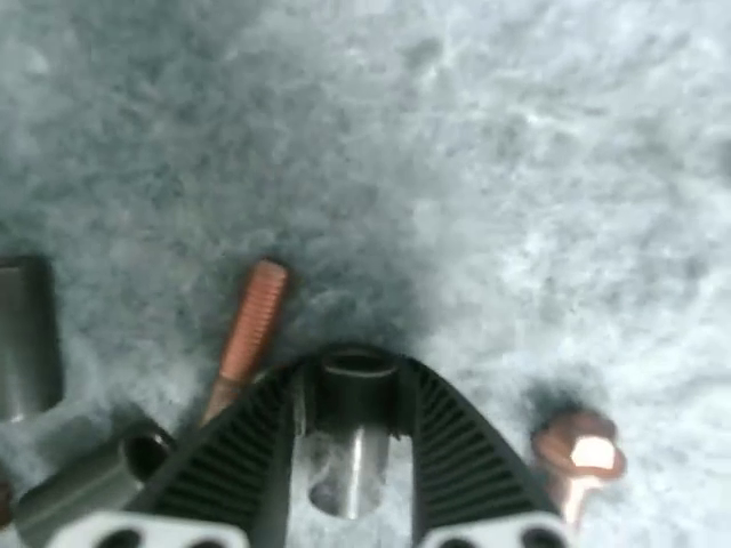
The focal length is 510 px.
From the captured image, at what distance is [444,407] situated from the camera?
10.4cm

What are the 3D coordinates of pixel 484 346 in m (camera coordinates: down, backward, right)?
(0.017, -0.118, 0.024)

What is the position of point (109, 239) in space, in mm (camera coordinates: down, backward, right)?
(-8, -117, -61)

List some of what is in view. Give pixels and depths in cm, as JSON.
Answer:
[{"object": "steel sleeve", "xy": [340, 458], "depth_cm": 10.9}, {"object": "threaded bolt", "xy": [242, 331], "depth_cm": 11.4}]

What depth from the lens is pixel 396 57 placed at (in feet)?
0.35

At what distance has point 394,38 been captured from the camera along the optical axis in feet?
0.34

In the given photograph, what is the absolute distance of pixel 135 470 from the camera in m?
0.12

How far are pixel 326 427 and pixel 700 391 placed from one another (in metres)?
0.09

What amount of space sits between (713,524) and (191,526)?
12.4 centimetres

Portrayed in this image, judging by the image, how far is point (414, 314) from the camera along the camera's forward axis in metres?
0.12

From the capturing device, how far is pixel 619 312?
0.12 m

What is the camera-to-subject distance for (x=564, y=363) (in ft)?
0.39

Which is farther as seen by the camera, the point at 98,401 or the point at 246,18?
the point at 98,401

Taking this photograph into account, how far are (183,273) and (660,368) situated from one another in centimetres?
11.1

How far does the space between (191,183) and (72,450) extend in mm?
75

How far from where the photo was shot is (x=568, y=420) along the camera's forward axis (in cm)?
11.5
